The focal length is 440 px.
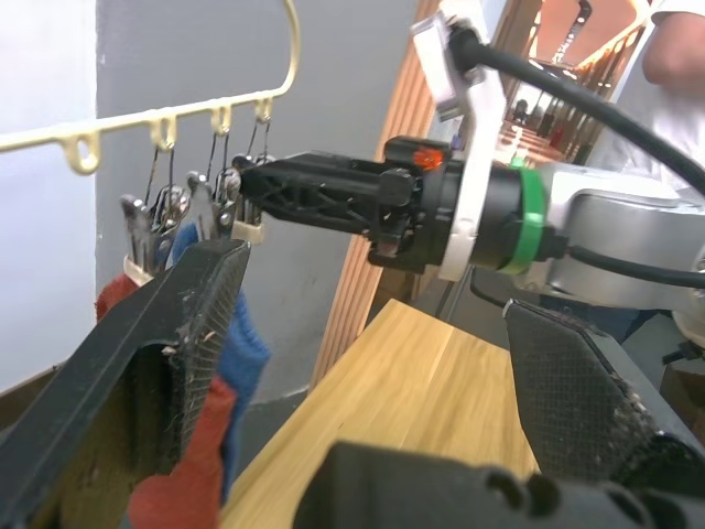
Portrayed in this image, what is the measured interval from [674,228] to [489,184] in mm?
70

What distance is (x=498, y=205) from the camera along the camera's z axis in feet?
0.553

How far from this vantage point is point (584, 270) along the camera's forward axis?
0.569ft

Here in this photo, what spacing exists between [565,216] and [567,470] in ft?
0.395

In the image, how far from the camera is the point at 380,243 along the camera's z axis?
0.174 m

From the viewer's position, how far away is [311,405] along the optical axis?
0.397 meters

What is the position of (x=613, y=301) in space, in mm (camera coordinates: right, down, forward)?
(107, 15, 177)

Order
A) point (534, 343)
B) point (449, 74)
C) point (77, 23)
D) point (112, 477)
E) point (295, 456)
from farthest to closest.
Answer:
point (77, 23) → point (295, 456) → point (449, 74) → point (534, 343) → point (112, 477)

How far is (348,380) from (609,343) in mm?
365

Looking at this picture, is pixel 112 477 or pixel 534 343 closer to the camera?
pixel 112 477

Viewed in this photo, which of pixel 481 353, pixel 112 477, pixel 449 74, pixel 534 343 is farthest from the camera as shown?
pixel 481 353

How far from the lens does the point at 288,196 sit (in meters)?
0.173

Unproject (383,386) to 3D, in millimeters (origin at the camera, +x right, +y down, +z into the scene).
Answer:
(31, 117, 419)

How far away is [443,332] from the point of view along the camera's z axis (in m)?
0.530

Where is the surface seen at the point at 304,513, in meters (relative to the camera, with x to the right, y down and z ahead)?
(-0.005, 0.026, 0.045)

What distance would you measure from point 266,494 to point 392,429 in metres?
0.116

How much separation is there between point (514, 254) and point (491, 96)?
0.198 feet

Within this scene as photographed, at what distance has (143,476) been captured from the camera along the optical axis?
0.066 meters

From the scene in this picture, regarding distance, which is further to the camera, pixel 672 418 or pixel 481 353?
pixel 481 353

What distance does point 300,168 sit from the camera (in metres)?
0.173

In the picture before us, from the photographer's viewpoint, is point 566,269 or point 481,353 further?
point 481,353

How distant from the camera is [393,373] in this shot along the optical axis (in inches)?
17.28
